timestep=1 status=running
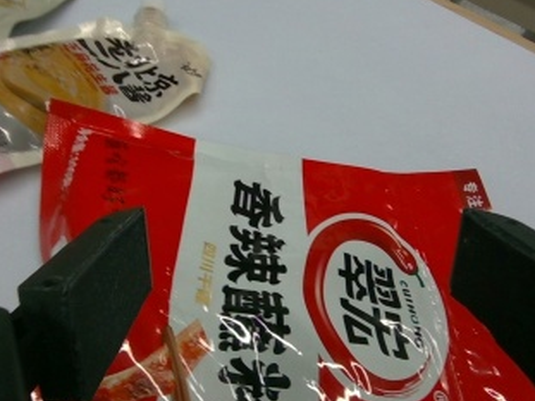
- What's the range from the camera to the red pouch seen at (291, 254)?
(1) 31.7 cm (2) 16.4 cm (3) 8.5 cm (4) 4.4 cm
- (2)
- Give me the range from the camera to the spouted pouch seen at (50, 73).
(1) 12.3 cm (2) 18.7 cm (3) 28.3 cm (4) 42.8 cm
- (2)
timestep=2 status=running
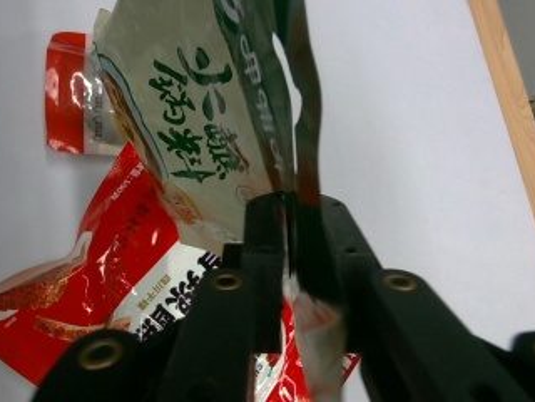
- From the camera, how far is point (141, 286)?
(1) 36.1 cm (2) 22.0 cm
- (2)
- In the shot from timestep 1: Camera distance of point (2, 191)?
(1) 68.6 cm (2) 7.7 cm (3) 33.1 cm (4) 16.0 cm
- (4)
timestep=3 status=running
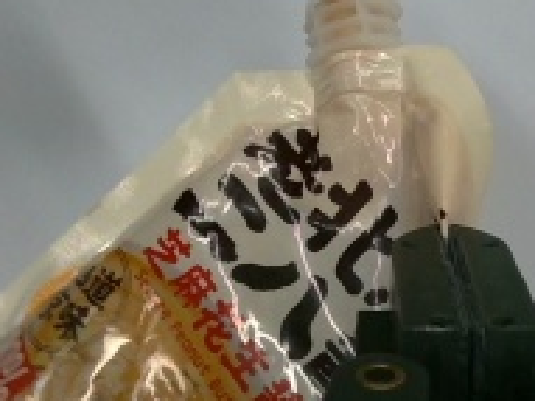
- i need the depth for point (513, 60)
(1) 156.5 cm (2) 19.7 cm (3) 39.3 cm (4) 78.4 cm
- (2)
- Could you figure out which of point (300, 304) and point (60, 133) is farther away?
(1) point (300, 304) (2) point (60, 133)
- (2)
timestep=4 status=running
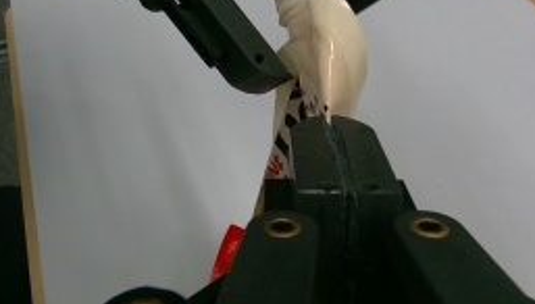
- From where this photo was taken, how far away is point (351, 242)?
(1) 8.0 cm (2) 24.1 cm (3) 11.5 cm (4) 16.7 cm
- (1)
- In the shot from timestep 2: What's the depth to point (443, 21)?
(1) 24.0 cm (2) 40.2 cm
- (2)
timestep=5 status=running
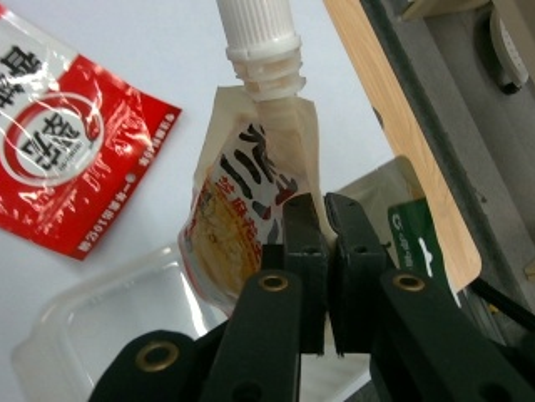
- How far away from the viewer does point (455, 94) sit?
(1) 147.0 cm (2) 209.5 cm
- (1)
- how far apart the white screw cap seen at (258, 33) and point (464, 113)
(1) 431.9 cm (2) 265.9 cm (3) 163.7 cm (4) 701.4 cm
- (3)
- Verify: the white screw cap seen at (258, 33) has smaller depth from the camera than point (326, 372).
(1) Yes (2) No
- (1)
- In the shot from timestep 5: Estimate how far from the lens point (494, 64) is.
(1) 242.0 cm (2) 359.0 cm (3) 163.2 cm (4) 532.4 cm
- (3)
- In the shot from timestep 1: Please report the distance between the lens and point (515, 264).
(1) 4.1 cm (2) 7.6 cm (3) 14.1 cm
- (2)
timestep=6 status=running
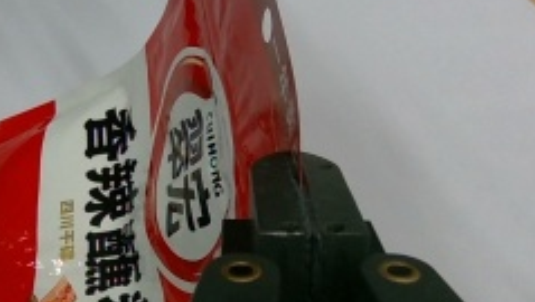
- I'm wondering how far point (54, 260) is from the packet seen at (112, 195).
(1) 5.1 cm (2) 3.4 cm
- (2)
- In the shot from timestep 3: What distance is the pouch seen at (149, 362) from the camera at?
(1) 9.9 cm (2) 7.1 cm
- (1)
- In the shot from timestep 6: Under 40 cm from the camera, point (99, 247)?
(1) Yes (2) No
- (1)
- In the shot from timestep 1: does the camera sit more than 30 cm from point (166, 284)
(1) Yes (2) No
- (2)
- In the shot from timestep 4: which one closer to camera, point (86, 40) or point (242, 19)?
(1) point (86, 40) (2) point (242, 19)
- (2)
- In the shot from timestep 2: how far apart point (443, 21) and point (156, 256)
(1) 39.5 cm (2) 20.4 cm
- (1)
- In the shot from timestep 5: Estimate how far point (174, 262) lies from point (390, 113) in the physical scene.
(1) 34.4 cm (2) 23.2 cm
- (1)
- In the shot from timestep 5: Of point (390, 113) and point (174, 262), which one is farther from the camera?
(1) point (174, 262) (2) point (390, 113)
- (2)
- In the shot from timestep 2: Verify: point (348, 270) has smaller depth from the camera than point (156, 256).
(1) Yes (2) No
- (1)
